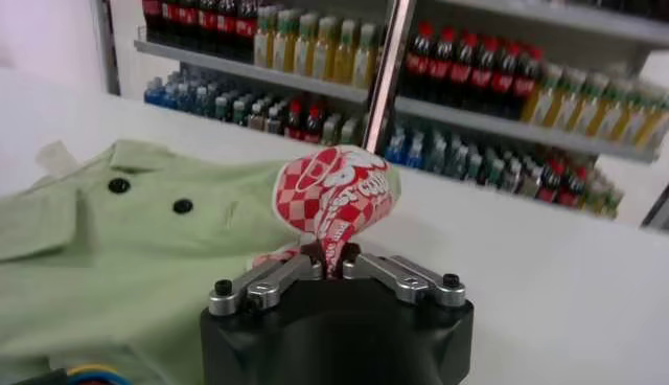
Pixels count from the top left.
- Distance from camera to point (300,122): does it exceed 200cm?
- nope
- I'd like to know the distance between the shirt @ (125,262) and point (559,108).
- 128.3cm
- So how far away from us is point (529,142) in this picture?
- 139.4cm
- I'm trying to figure out if the shirt @ (125,262) or point (466,39) is closer to the camera. Which?
- the shirt @ (125,262)
- How far from the camera would you say point (559,108) is?
- 112.0cm
- whether point (182,55) is farther from the viewer than point (225,188)
- yep
